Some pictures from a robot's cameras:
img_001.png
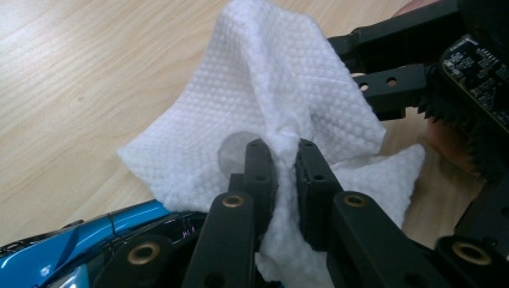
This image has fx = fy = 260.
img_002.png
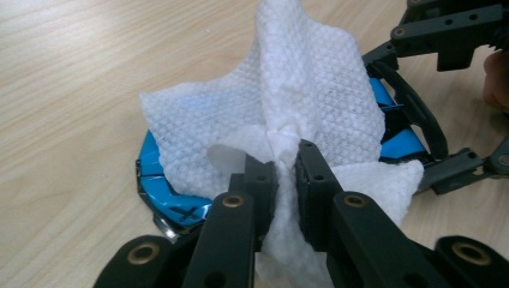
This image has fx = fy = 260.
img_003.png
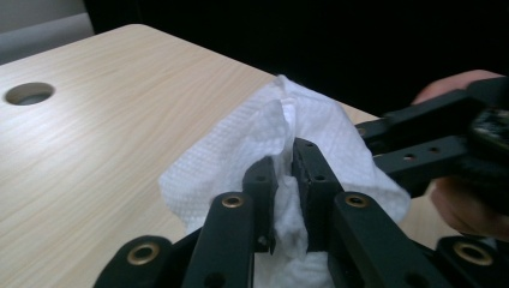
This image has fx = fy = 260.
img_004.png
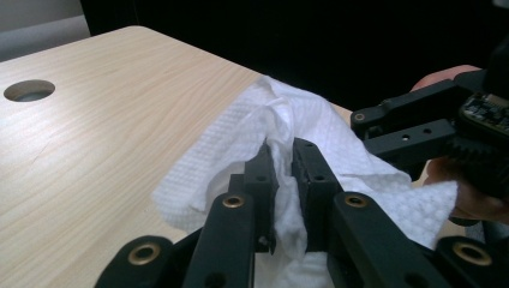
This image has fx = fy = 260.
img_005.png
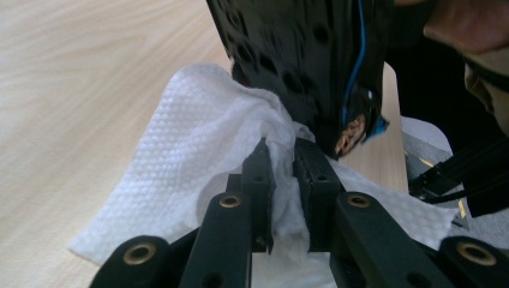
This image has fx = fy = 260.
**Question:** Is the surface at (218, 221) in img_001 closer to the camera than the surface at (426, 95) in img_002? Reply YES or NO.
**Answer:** YES

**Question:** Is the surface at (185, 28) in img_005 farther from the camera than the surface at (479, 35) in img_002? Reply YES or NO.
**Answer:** YES

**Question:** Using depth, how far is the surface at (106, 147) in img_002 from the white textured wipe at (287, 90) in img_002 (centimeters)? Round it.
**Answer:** 10 cm

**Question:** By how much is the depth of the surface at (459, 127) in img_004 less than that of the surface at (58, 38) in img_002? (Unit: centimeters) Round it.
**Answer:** 5 cm

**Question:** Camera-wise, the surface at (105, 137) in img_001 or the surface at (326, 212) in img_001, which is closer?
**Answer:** the surface at (326, 212) in img_001

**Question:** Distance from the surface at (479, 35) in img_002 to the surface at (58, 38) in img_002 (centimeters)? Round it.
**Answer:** 25 cm

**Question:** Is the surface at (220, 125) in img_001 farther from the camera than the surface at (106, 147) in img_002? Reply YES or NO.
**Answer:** NO

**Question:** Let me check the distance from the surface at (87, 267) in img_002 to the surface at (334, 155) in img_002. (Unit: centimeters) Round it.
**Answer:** 11 cm

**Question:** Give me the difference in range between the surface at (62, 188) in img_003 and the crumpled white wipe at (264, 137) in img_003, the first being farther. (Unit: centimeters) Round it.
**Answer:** 13 cm

